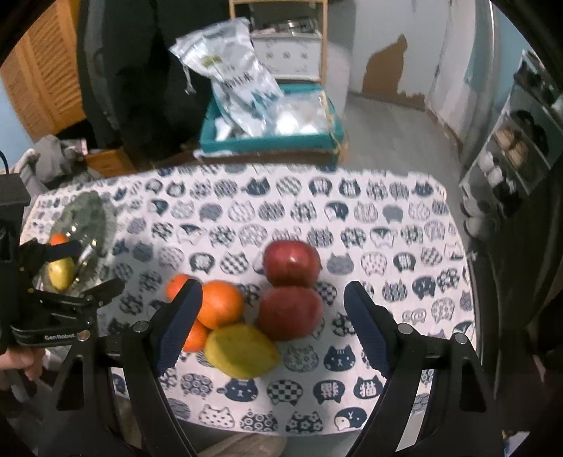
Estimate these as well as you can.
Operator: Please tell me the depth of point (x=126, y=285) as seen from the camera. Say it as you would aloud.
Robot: twenty-seven centimetres
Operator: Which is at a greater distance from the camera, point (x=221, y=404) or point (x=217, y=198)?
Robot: point (x=217, y=198)
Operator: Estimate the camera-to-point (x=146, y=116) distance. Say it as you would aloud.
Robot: fifty-two centimetres
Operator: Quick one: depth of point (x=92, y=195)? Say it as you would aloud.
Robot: thirty-nine centimetres
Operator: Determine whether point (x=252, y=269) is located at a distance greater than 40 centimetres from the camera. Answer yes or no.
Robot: no
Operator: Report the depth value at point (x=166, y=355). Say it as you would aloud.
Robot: seven centimetres
